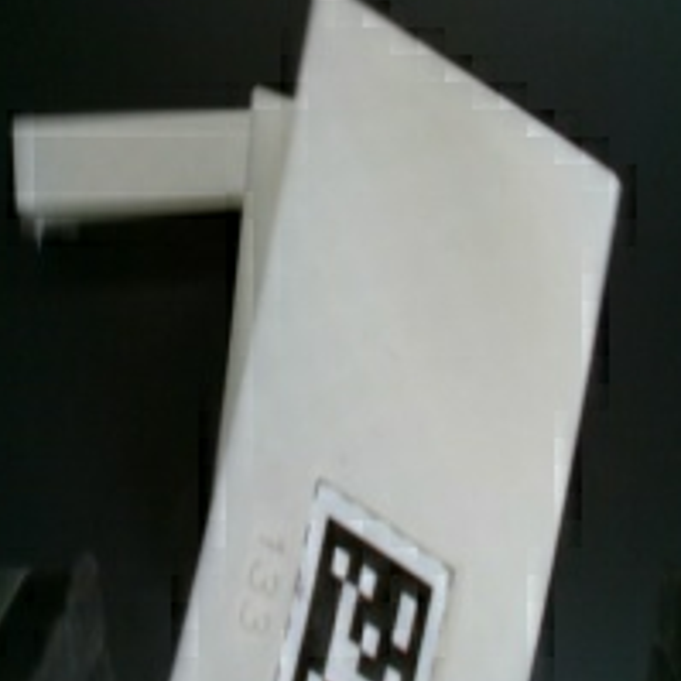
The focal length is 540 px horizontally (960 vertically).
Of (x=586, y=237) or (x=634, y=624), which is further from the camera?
(x=634, y=624)

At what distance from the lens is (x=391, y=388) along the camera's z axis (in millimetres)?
93

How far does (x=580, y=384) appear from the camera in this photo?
0.092m

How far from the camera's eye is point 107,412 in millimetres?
246

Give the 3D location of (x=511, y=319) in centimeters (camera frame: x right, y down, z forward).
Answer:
(3.0, -0.2, 9.3)

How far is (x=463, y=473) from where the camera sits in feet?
0.306

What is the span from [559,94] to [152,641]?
0.836 ft

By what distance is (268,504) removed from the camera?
92mm

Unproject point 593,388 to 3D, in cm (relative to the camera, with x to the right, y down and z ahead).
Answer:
(13.5, 1.4, 29.0)

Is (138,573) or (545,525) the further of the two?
(138,573)

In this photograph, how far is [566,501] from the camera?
0.288m

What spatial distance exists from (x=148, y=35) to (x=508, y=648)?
0.731 ft

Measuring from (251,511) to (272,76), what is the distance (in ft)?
0.624

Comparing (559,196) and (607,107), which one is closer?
(559,196)

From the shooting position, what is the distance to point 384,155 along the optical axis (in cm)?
9.4

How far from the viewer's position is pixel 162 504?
0.251m

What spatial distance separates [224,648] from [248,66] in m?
0.197

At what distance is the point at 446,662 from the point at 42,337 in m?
0.214

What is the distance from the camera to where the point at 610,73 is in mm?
290

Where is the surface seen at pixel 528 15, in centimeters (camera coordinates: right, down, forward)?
(9.9, -9.6, 28.2)

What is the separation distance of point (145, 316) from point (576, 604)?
0.769 feet
